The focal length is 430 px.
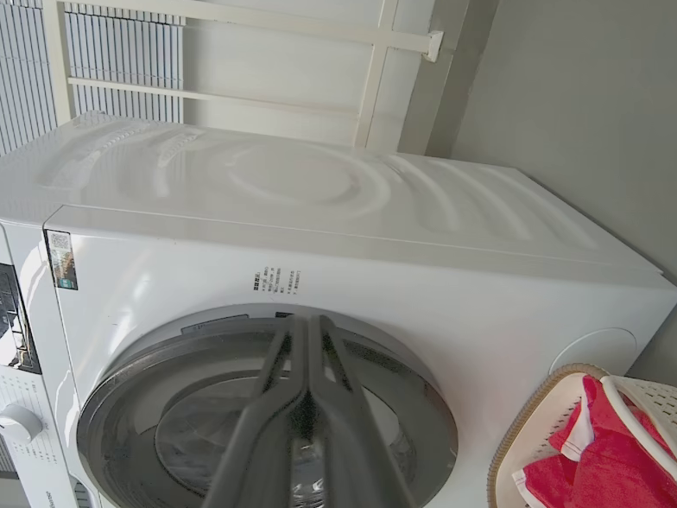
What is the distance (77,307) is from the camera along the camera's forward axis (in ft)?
1.44

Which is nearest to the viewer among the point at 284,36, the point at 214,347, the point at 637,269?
the point at 214,347

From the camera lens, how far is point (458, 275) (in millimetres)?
469

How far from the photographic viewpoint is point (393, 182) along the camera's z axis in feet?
2.28

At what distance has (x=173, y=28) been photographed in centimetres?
120.1

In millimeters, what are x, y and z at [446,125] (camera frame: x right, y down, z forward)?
(312, -376, 1331)

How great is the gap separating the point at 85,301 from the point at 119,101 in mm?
1023

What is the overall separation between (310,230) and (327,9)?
3.366 ft

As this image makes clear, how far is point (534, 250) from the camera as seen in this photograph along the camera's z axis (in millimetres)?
550

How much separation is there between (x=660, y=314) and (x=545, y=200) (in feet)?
0.94

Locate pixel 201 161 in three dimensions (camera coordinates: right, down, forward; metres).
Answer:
(-0.209, -0.139, 0.640)

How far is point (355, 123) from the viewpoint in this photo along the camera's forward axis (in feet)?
4.64

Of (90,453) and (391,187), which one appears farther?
(391,187)

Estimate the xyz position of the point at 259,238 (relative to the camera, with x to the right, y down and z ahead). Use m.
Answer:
(-0.087, -0.016, 0.458)

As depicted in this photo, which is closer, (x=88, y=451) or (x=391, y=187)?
(x=88, y=451)

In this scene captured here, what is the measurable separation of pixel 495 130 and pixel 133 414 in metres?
1.06

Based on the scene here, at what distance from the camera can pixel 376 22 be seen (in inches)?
50.96

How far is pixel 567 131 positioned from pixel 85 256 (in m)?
0.86

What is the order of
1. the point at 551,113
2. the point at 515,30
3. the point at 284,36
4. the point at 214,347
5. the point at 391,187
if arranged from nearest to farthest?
1. the point at 214,347
2. the point at 391,187
3. the point at 551,113
4. the point at 515,30
5. the point at 284,36

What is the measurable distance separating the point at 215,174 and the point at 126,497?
470 millimetres

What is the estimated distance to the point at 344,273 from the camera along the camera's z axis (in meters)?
0.45

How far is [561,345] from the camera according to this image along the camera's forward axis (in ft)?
1.67
